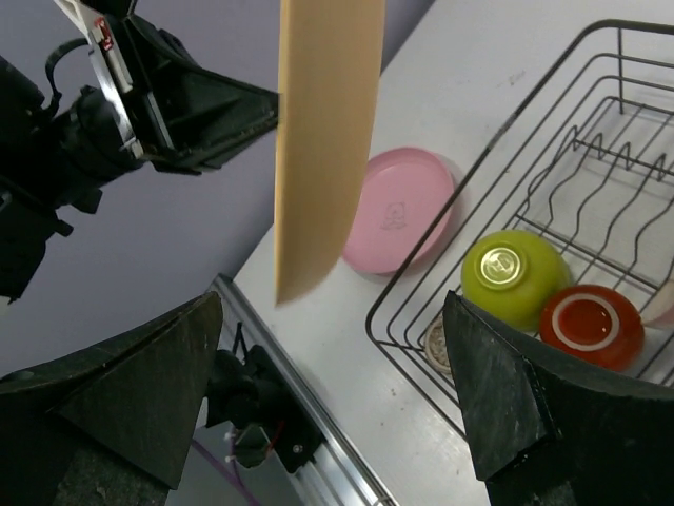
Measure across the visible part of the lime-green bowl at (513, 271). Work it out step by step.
True size ≈ 9.1 cm
Opposite edges: (471, 248), (549, 297)
Apparent size = √((549 - 471)² + (297 - 248)²) = 92 px
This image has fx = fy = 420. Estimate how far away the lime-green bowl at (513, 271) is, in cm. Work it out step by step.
Distance = focal length × true size / apparent size = 420 × 9.1 / 92 = 41.5 cm
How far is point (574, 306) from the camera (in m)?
0.363
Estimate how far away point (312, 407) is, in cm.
57.0
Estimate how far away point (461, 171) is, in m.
0.577
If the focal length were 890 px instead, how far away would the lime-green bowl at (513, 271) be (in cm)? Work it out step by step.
Distance = focal length × true size / apparent size = 890 × 9.1 / 92 = 88.0 cm
